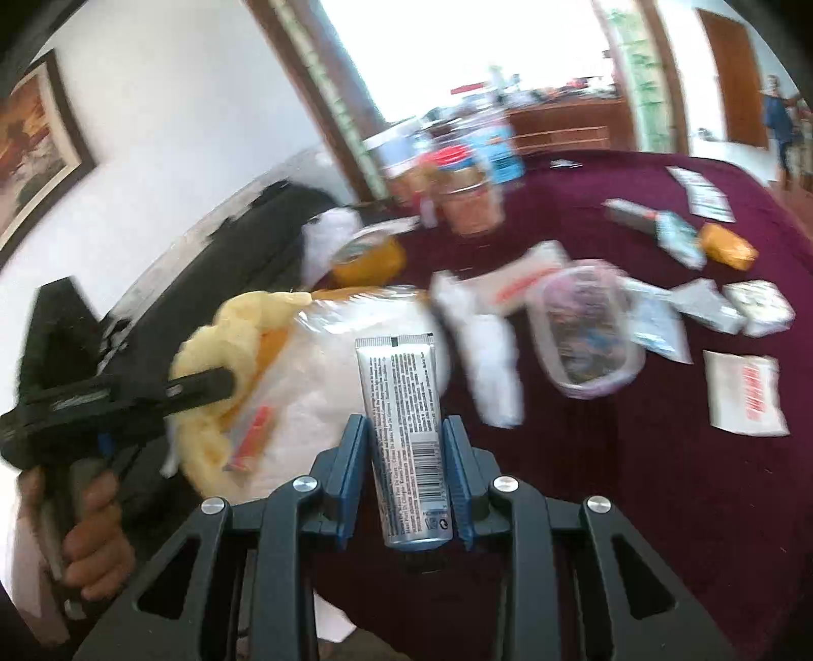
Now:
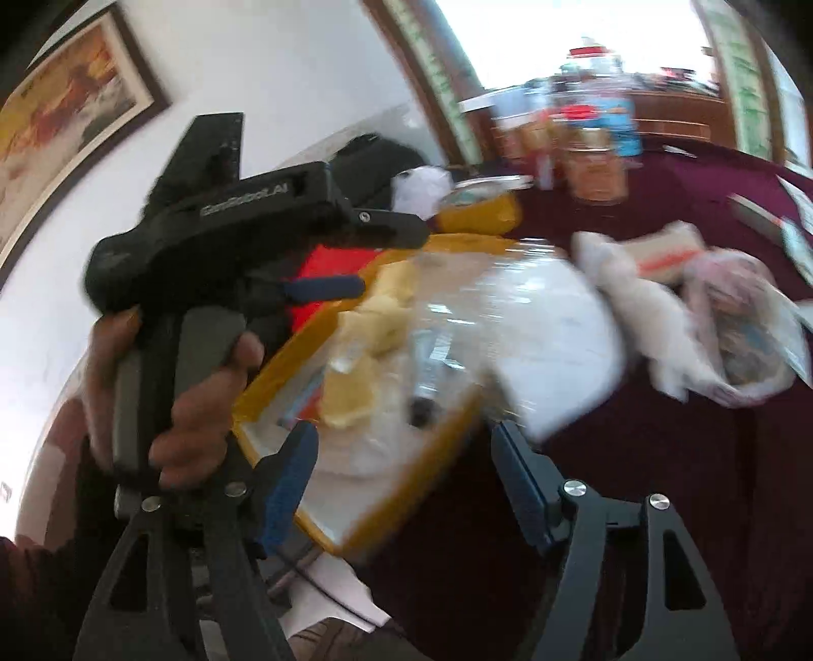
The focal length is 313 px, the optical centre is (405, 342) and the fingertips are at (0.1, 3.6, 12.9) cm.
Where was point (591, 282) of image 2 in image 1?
[438, 325]
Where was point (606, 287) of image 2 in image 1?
[450, 327]
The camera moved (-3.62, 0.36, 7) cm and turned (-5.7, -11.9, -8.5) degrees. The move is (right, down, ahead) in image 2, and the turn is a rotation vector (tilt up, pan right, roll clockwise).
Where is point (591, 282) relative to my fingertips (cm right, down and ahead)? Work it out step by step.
In image 1: (438, 325)
Lens distortion: too large to triangulate
Estimated depth ~ 21.7 cm
Right of the camera ~ 15.0 cm
Down from the camera ~ -4.8 cm
Offset = (right, down, depth) - fingertips = (15.0, -4.8, 21.7) - (0.1, 3.6, 12.9) = (14.9, -8.4, 8.8) cm
Is that point where the fingertips would close? no
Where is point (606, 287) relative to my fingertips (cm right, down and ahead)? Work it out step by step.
In image 1: (450, 327)
Lens distortion: too large to triangulate
Estimated depth ~ 20.7 cm
Right of the camera ~ 15.9 cm
Down from the camera ~ -4.3 cm
Offset = (right, down, depth) - fingertips = (15.9, -4.3, 20.7) - (0.1, 3.6, 12.9) = (15.8, -7.9, 7.8) cm
Is that point where the fingertips would close? no
